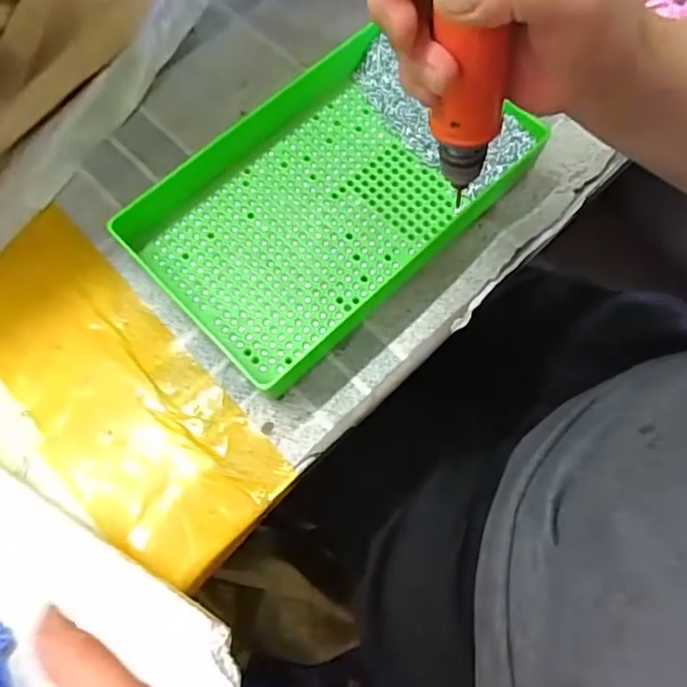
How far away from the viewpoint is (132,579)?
31.5 centimetres

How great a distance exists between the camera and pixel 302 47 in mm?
460

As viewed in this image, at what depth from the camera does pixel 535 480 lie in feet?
1.30

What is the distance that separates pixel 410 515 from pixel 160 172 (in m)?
0.30

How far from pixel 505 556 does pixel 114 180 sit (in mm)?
357

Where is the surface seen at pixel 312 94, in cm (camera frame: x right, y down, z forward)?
(-2.1, -16.9, 41.5)

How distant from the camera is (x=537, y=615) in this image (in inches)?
13.91

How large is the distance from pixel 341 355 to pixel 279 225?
0.10 m

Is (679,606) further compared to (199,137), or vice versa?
(199,137)

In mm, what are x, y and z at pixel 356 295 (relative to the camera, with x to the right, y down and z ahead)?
(8, -30, 378)

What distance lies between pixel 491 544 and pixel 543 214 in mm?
219

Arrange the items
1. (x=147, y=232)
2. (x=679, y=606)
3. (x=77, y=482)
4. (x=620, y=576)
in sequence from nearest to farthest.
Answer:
(x=679, y=606)
(x=620, y=576)
(x=77, y=482)
(x=147, y=232)

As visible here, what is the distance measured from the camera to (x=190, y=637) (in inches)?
11.87

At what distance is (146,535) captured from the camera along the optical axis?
0.34 meters

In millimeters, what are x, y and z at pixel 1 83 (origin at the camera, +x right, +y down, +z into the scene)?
(-224, -170, 400)

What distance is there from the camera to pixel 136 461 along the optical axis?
1.153 ft

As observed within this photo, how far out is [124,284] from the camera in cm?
39.4

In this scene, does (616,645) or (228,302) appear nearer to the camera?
(616,645)

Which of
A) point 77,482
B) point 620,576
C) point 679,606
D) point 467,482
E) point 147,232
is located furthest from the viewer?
point 467,482

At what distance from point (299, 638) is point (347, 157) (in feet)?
1.50

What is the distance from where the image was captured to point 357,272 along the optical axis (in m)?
0.38

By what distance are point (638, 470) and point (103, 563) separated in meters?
0.28

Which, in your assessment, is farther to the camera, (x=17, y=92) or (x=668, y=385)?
(x=17, y=92)
